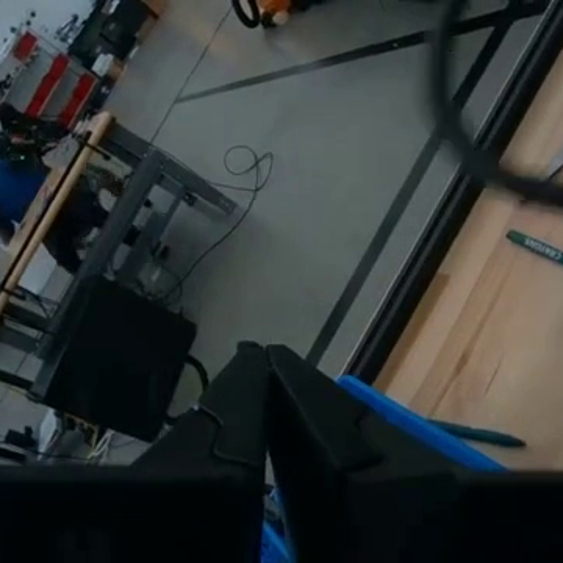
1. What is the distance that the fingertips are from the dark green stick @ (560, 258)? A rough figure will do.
Approximately 34 centimeters
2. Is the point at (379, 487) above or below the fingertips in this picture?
Below
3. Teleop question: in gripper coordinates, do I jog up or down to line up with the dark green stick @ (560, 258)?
Down
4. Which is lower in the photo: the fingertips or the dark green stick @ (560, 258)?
The fingertips
